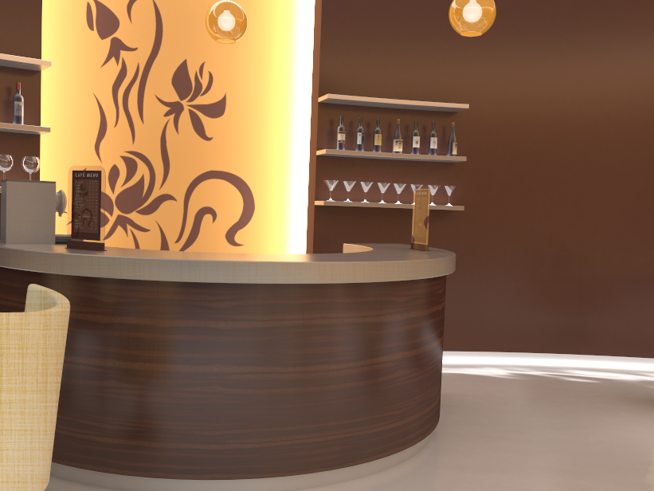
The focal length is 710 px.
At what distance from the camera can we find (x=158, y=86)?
6120 millimetres

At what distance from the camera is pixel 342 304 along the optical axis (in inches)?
133

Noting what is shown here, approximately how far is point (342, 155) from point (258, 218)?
1163 mm

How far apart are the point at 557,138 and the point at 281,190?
2555 mm

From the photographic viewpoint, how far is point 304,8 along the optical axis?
6687mm

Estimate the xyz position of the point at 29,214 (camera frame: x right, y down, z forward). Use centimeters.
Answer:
(-159, -17, 375)

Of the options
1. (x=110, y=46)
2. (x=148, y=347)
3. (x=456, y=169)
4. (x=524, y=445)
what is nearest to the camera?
(x=148, y=347)

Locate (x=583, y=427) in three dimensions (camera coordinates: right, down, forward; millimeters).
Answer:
(1651, 1173, 4571)

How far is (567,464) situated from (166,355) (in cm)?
227

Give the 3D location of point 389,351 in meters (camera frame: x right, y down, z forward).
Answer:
(0.32, 0.54, 3.59)

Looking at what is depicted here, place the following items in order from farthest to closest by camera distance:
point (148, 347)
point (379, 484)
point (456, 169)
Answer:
1. point (456, 169)
2. point (379, 484)
3. point (148, 347)

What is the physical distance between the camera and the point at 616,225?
642 cm

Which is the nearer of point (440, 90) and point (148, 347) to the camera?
point (148, 347)

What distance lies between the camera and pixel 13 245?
355 cm

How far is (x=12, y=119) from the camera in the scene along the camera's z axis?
4.76 metres

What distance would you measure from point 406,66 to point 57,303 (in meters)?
4.43

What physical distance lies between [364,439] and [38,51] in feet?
11.6

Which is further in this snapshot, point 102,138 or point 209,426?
point 102,138

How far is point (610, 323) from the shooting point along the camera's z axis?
6.47 m

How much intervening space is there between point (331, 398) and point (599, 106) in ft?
14.2

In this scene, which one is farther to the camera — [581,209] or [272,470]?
[581,209]

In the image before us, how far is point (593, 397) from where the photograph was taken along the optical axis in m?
5.36

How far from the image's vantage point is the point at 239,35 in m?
4.95
